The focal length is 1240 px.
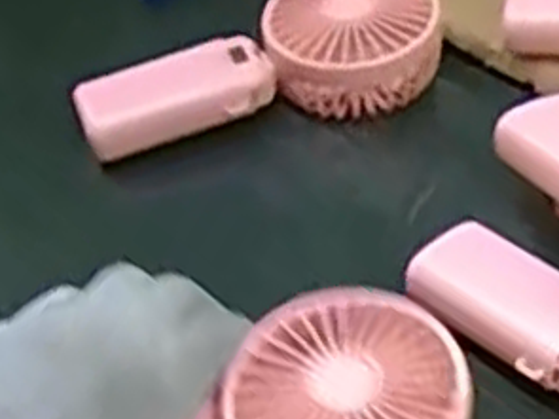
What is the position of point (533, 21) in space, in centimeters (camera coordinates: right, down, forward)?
(12.2, -9.0, 59.0)

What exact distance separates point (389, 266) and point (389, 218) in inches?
1.06

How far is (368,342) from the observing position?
445 mm

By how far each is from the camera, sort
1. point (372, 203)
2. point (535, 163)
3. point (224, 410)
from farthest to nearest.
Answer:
point (372, 203) → point (535, 163) → point (224, 410)

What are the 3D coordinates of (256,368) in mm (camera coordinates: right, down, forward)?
(-8, 59, 457)

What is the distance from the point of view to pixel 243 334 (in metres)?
0.465

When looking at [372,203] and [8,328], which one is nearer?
[8,328]

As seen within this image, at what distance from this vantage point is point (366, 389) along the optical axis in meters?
0.435

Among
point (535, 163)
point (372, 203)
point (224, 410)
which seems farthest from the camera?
point (372, 203)

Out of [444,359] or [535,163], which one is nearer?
[444,359]

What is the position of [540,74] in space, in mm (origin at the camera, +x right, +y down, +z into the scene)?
(129, -66, 604)

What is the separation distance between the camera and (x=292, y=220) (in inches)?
21.45

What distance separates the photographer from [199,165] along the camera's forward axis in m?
0.583

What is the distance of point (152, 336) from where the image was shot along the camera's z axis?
44.4 centimetres

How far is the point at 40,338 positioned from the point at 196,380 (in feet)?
0.186

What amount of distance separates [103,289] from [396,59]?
0.196 m

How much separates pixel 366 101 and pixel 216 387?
20.2cm

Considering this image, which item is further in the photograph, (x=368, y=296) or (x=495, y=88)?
(x=495, y=88)

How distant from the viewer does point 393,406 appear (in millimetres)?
430

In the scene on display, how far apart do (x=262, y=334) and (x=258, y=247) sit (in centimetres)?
7.4

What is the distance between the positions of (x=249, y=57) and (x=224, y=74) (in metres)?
0.015

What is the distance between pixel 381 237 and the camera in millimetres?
543

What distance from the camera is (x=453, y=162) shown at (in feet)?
1.896
